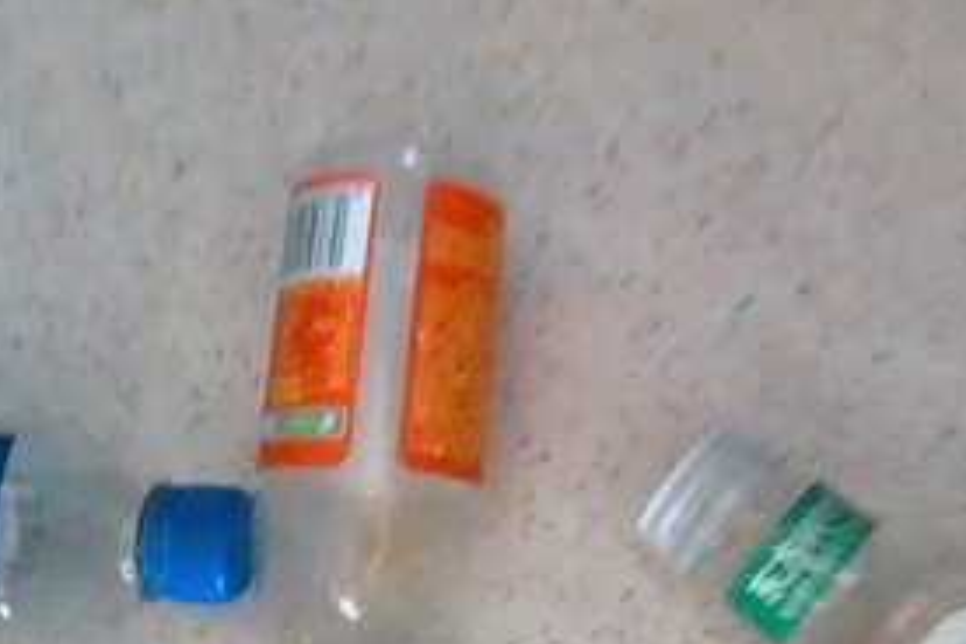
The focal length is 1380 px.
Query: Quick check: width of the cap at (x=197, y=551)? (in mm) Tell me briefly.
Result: Width-wise, the cap at (x=197, y=551) comes in at 27 mm.
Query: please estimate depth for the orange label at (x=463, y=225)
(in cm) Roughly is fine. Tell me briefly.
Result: In camera coordinates, the orange label at (x=463, y=225) has a depth of 35 cm.
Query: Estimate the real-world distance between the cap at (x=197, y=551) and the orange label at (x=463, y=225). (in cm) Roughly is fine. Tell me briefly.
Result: The cap at (x=197, y=551) and the orange label at (x=463, y=225) sit about 10 cm from each other.
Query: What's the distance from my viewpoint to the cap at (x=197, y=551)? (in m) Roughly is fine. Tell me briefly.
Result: The estimated depth of the cap at (x=197, y=551) from the camera is 0.34 m.
